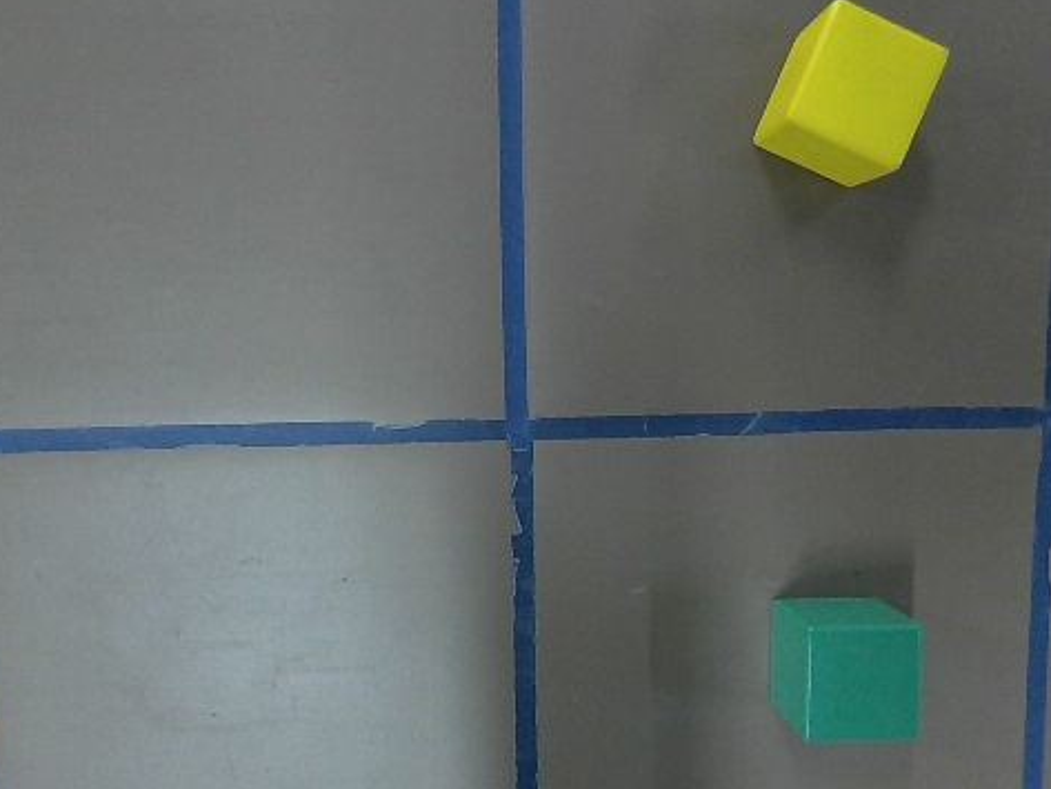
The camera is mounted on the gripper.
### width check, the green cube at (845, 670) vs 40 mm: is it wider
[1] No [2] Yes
2

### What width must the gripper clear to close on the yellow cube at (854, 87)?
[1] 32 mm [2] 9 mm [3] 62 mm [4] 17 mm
3

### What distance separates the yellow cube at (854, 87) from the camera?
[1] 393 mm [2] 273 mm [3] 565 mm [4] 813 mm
1

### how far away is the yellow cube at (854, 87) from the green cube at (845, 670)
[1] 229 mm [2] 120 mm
1

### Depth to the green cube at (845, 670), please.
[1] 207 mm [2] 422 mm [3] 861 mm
2

